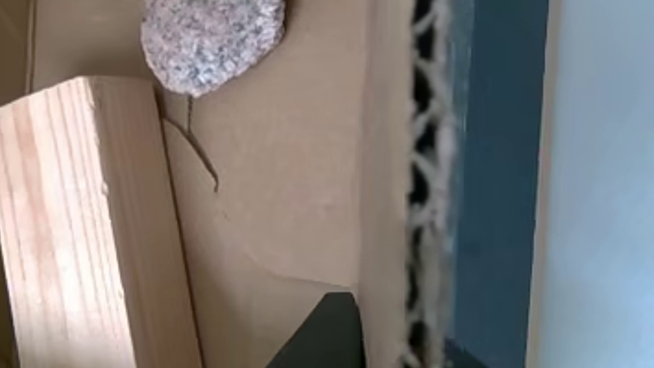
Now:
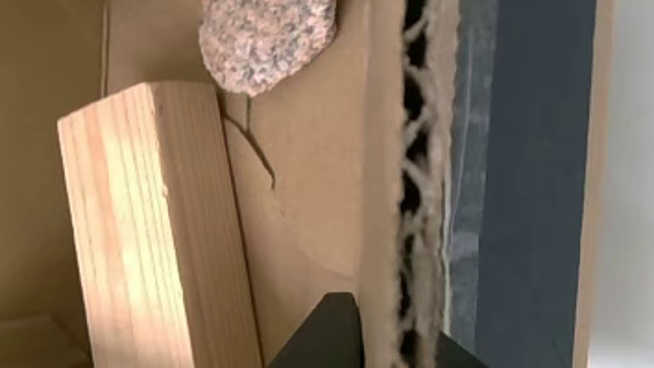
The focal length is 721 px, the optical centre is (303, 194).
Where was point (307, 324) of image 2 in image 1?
on the gripper
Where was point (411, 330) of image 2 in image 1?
on the gripper
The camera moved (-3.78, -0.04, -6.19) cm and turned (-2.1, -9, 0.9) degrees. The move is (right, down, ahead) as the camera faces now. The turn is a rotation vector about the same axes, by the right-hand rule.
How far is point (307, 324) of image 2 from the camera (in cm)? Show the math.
Match in image 1: it moves with the camera, so can't triangulate
Depth by eye ≈ 9.2 cm
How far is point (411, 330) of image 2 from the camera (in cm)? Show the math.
Match in image 1: it moves with the camera, so can't triangulate
Depth by eye ≈ 6.4 cm
